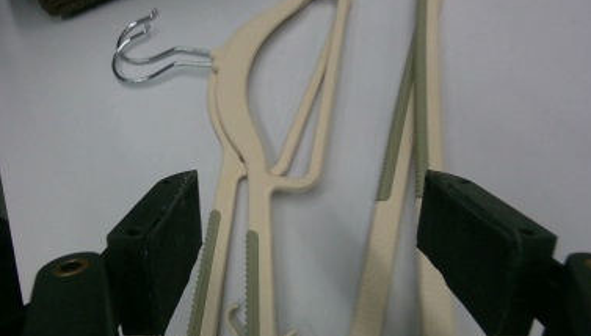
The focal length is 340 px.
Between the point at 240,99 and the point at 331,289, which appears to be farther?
the point at 240,99

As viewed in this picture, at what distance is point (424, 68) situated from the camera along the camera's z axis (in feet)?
0.649

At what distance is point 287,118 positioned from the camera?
193 millimetres

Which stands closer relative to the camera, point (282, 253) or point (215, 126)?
point (282, 253)

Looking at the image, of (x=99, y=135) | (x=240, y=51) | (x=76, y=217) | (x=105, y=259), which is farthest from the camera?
(x=240, y=51)

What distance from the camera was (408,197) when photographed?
0.164 metres

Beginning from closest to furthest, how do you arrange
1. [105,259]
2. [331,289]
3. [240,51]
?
1. [105,259]
2. [331,289]
3. [240,51]

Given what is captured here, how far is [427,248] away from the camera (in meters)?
0.098

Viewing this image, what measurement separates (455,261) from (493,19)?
192 mm

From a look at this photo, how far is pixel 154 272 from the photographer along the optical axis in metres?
0.068

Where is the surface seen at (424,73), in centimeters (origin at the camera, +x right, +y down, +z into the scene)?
(7.3, -5.4, 19.6)

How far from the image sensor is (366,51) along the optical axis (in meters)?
0.213

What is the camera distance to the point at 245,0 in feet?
0.812

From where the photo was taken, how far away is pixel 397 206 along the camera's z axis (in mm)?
160

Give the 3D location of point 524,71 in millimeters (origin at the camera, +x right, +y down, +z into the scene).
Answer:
(127, -53, 194)

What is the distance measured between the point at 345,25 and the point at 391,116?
0.255ft

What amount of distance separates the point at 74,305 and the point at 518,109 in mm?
207

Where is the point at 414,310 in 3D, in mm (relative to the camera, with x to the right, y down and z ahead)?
(48, 57, 139)

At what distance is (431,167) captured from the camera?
16.7cm

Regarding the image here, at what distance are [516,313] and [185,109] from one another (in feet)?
0.604

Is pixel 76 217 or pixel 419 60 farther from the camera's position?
pixel 419 60

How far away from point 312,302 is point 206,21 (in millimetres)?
201

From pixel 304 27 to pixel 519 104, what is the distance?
0.134m
